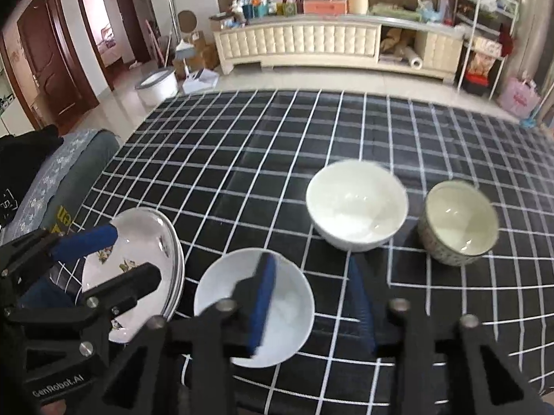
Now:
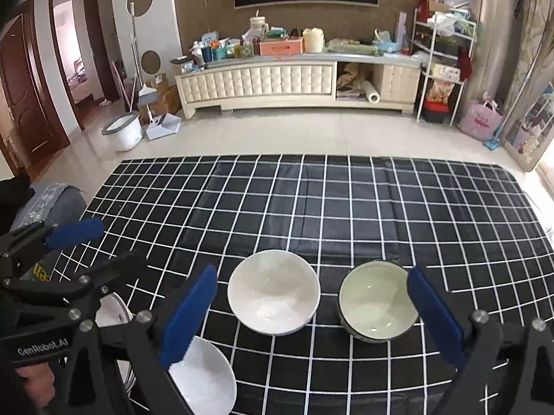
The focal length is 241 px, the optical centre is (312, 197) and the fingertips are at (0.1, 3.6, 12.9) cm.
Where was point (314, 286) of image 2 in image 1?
[399, 198]
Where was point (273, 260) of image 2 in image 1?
[355, 169]
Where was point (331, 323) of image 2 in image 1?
[408, 245]
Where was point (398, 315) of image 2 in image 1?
[473, 242]
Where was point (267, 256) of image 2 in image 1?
[349, 166]
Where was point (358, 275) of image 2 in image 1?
[436, 195]
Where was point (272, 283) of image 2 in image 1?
[353, 193]
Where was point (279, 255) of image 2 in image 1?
[362, 165]
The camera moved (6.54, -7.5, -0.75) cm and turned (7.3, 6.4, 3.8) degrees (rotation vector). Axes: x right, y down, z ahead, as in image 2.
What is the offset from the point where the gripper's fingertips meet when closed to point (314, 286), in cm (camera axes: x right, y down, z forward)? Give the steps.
In image 1: (399, 198)
Lens distortion: too large to triangulate
Depth ≈ 26.8 cm
Right of the camera ≈ 0.3 cm
Down from the camera ≈ 10.5 cm
Offset = (right, down, depth) - fingertips = (0.3, 10.5, 26.8) - (0.1, 3.6, 12.9) = (0.2, 6.9, 13.9) cm
Between the fingers? no
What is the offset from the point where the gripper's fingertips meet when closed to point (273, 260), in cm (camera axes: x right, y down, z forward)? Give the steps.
In image 1: (355, 169)
Lens distortion: small
With the camera's turn undone = (355, 169) rotated by (-7.3, -6.4, -3.8) degrees = (327, 198)
Shift in y = 198 - 260 = -62 px
Pixels from centre = 198 - 197 = 1 px
Depth = (focal length · move down - pixels from centre · move ahead) / shift = (241 · (-7.5) - 1 · (-0.75)) / (-62) = (-1807.5 - (-0.75)) / (-62) = -1806.75 / (-62) = 29.1 cm
Right of the camera ≈ -4.8 cm
Down from the camera ≈ 7.9 cm
Offset = (right, down, depth) - fingertips = (-4.8, 7.9, 29.1) - (0.1, 3.6, 12.9) = (-4.9, 4.3, 16.2) cm
Between the fingers? no
